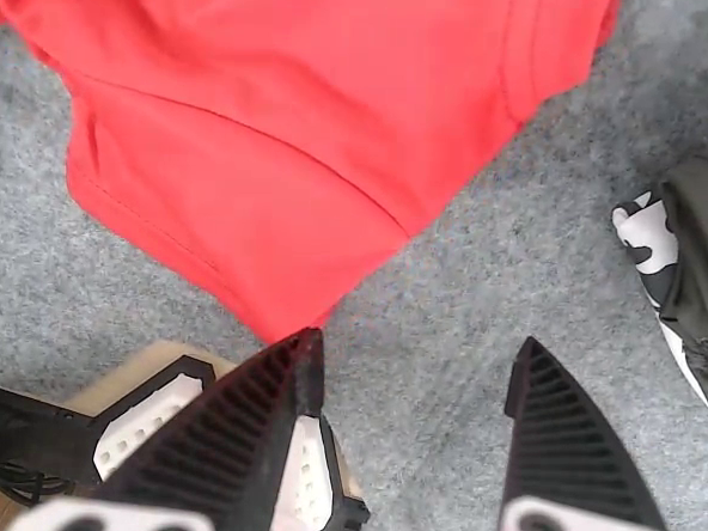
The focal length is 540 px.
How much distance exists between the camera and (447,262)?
8.45 inches

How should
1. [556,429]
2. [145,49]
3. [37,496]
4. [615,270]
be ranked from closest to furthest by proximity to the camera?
[556,429]
[145,49]
[615,270]
[37,496]

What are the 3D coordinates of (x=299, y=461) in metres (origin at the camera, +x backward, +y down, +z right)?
(-0.234, 0.084, -0.023)

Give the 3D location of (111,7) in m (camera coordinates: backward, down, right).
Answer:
(-0.168, -0.081, -0.076)

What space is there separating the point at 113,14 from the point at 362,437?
19.6 cm

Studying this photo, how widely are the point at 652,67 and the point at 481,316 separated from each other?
4.26 inches

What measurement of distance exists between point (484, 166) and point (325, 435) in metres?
0.134

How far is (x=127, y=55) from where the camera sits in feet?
0.555

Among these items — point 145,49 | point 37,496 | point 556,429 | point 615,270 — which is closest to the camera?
point 556,429

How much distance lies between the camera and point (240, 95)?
175 mm

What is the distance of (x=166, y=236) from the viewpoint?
20.7 centimetres

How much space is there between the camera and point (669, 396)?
0.243 metres

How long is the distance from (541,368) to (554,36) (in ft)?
0.379

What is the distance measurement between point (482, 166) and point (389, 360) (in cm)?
9.1

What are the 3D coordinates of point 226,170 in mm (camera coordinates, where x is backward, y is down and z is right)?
(-181, -32, -43)

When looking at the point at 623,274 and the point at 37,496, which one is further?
the point at 37,496

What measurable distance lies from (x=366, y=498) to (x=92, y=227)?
17.9 centimetres

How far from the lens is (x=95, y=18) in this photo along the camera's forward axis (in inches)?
6.55

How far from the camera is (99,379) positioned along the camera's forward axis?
24.3 centimetres

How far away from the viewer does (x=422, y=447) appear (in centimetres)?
25.6

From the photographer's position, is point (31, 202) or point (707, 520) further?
point (707, 520)

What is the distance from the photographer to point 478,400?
0.243 m

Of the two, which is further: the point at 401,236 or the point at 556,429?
the point at 401,236
